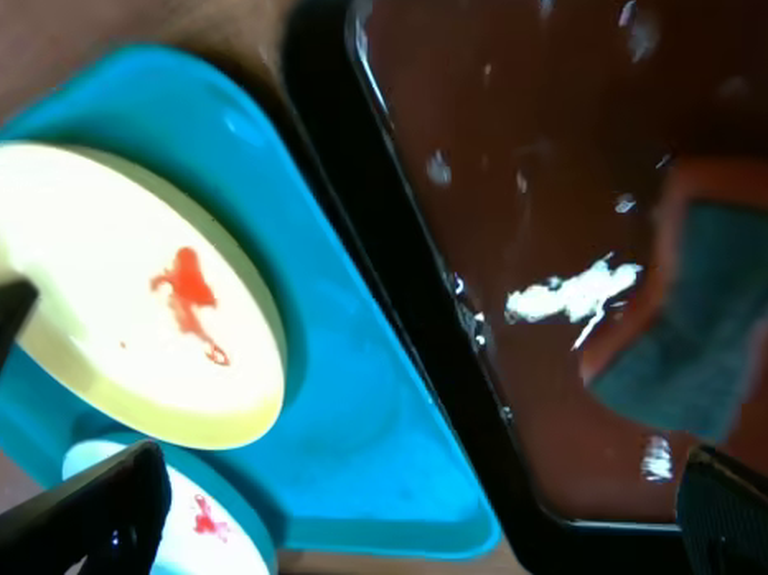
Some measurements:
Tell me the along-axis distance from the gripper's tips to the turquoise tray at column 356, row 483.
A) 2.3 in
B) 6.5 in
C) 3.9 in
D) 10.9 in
B
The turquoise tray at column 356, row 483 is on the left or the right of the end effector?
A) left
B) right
A
